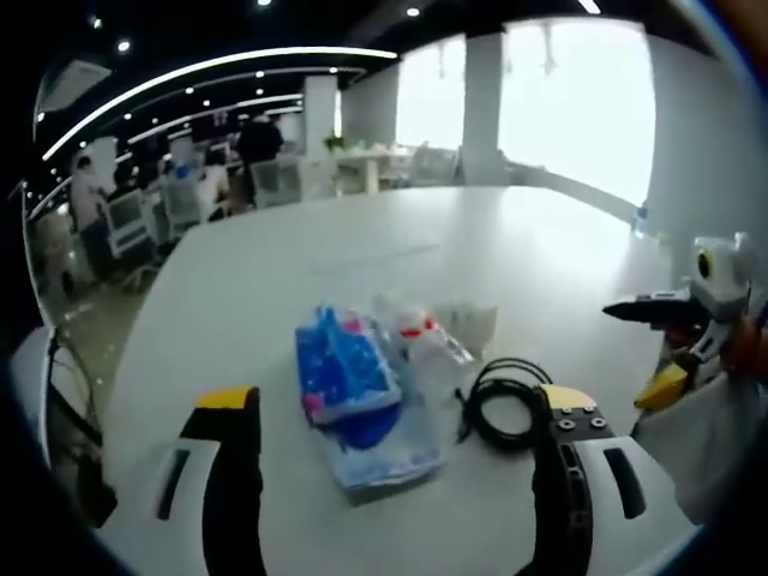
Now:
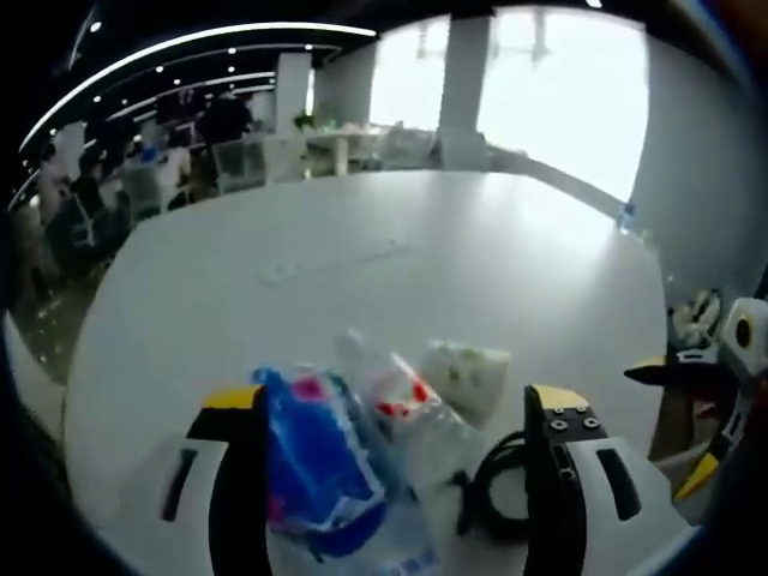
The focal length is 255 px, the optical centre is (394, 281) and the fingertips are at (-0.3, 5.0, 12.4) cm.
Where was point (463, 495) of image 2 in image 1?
[463, 410]
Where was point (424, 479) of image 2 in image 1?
[431, 391]
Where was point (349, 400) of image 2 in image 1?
[380, 337]
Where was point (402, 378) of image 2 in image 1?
[418, 317]
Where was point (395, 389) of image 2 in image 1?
[412, 322]
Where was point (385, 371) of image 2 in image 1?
[407, 312]
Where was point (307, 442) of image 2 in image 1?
[349, 355]
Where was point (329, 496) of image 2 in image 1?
[359, 391]
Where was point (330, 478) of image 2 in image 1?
[362, 379]
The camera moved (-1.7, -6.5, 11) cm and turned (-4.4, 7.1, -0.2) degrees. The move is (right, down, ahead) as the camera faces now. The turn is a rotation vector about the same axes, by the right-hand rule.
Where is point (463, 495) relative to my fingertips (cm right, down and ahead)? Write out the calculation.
In image 1: (463, 410)
Lens distortion: too large to triangulate
Depth by eye ~ 15.3 cm
Right of the camera ~ 5.9 cm
Down from the camera ~ 18.1 cm
Offset = (right, down, depth) - fingertips = (5.9, 18.1, 15.3) - (-0.3, 5.0, 12.4) = (6.2, 13.1, 2.9) cm
Would the fingertips close on that exact spot? no
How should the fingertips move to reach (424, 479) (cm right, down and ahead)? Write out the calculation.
In image 1: (431, 391)
Lens distortion: too large to triangulate
Depth by eye ~ 17.4 cm
Right of the camera ~ 2.6 cm
Down from the camera ~ 17.5 cm
Offset = (right, down, depth) - fingertips = (2.6, 17.5, 17.4) - (-0.3, 5.0, 12.4) = (2.9, 12.5, 5.0) cm
Would the fingertips close on that exact spot? no
